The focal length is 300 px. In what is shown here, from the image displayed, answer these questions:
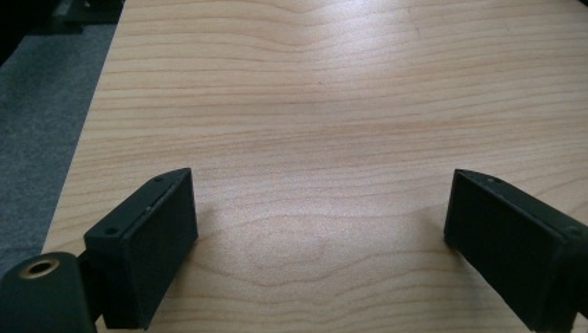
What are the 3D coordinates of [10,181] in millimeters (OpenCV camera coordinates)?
(-777, 39, 819)

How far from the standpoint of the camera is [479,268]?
78 mm

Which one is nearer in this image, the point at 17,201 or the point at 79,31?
the point at 17,201

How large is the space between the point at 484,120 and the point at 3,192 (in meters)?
1.10

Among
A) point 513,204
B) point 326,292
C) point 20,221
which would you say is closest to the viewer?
point 513,204

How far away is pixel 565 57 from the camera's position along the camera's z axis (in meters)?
0.14

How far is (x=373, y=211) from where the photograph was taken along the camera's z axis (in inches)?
4.22

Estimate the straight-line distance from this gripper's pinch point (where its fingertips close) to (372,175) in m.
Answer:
0.02

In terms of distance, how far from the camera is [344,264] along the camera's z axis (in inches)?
3.91

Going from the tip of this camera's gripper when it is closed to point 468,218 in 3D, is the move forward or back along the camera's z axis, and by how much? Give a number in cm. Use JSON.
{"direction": "back", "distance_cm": 3.1}

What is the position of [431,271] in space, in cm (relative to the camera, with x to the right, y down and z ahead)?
(4.5, 3.4, 9.8)

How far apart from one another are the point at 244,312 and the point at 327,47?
0.12 m

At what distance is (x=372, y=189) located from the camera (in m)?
0.11

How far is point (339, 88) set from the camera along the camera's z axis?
134 millimetres

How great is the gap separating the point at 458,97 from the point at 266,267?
0.11 metres

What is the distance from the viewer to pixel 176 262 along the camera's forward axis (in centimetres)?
8.0

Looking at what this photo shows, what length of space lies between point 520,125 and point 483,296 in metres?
0.08

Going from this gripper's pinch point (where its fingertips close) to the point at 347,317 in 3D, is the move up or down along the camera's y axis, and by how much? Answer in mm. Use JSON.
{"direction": "down", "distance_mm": 39}

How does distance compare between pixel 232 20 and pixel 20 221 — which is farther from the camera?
pixel 20 221

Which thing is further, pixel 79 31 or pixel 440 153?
pixel 79 31

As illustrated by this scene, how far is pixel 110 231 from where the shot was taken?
0.202 feet

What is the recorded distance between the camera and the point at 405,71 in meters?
0.14

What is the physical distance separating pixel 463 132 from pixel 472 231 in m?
0.06

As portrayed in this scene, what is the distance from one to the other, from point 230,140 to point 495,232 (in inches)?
3.66

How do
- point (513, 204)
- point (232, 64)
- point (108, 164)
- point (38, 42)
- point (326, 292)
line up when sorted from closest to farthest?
point (513, 204), point (326, 292), point (108, 164), point (232, 64), point (38, 42)

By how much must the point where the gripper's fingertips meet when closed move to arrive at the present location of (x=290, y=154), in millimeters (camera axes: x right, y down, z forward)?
(-11, -12, 5)

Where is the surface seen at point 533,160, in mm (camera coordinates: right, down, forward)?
(93, -3, 116)
